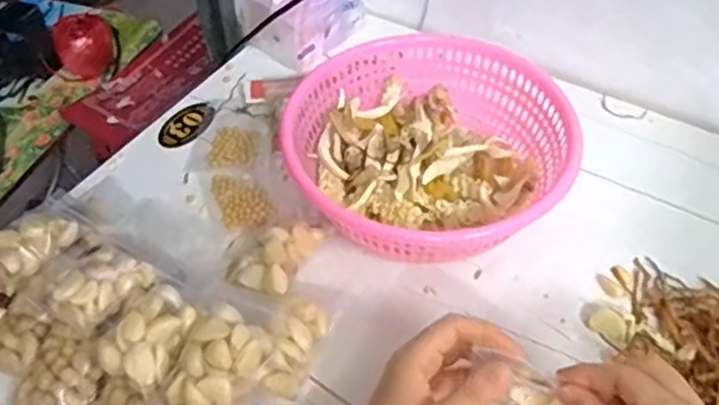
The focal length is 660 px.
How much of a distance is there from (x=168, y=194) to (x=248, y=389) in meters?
0.246

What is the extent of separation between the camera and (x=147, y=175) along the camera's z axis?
2.182 ft

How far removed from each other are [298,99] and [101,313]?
254mm

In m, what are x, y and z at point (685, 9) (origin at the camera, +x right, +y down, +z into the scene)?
(0.299, -0.180, 0.629)

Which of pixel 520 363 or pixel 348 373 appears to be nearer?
pixel 520 363

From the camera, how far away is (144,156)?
0.681 meters

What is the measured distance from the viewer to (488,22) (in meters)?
0.754

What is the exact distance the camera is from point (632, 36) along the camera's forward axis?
673 millimetres

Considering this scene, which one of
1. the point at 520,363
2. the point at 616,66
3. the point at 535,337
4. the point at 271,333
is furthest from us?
the point at 616,66

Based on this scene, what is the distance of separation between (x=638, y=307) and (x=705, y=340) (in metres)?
0.052

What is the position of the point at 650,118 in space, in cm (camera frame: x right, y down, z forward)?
(29.6, -8.8, 70.5)

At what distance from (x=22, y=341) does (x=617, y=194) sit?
535 millimetres

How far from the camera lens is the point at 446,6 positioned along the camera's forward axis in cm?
76.8

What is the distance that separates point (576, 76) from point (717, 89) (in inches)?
5.20

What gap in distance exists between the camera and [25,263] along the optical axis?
553 millimetres

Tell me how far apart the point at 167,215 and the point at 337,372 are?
0.745 feet

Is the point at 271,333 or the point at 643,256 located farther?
the point at 643,256

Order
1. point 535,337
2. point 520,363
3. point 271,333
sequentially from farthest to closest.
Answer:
point 535,337 > point 271,333 > point 520,363

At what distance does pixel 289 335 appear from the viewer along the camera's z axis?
1.671ft

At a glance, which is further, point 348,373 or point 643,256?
point 643,256

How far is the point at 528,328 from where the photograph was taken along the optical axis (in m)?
0.560

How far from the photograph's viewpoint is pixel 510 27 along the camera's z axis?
0.740 metres

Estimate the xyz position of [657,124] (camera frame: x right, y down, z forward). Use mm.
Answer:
(300, -82, 700)
